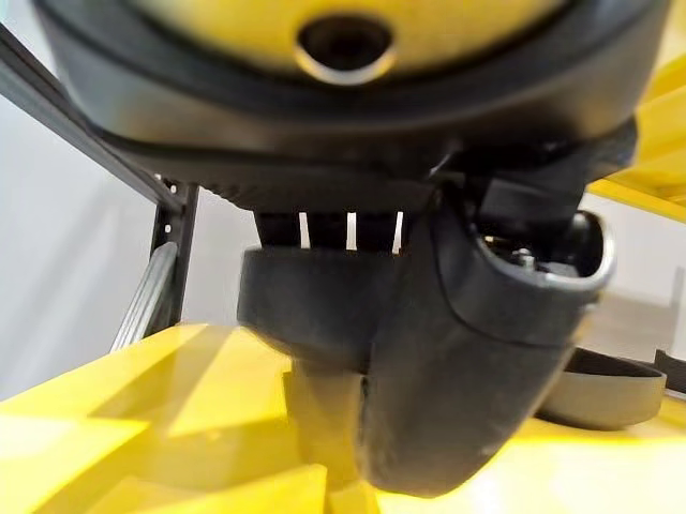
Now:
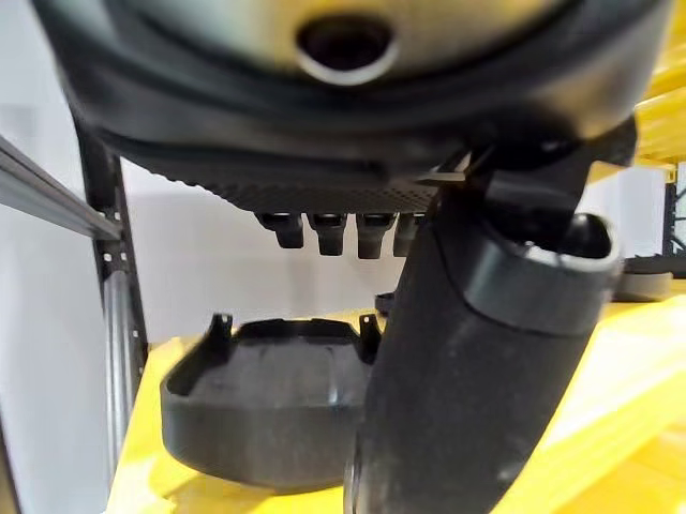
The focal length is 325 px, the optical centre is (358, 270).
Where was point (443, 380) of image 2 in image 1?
on the gripper
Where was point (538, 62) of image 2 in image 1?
on the gripper
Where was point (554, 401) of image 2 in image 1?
on the gripper
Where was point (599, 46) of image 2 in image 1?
on the gripper
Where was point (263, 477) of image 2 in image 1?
out of view
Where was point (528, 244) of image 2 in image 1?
on the gripper
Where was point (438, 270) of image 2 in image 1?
on the gripper
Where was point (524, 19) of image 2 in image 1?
on the gripper
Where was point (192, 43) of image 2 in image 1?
on the gripper
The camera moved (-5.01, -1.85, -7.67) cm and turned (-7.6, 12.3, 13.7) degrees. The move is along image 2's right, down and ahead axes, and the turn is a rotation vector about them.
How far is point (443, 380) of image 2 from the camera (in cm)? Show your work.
Match in image 1: it moves with the camera, so can't triangulate
Depth by eye ≈ 6.4 cm
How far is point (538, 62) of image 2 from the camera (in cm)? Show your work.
Match in image 1: it moves with the camera, so can't triangulate
Depth by eye ≈ 4.5 cm
